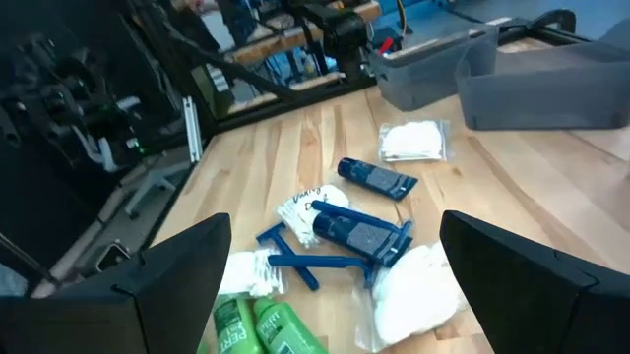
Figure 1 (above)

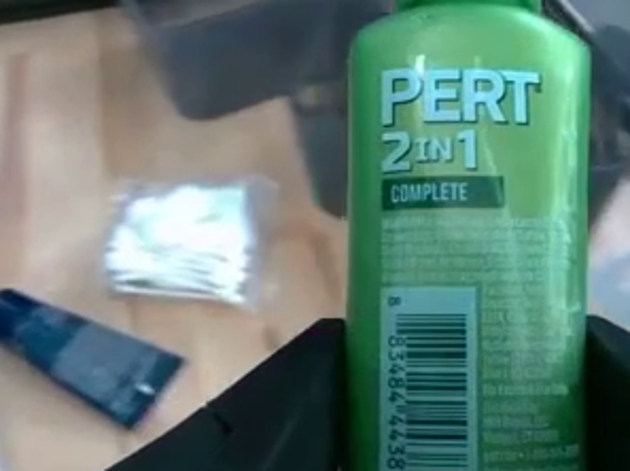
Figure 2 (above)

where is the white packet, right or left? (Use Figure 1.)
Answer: right
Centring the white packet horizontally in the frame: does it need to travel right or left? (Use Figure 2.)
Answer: right
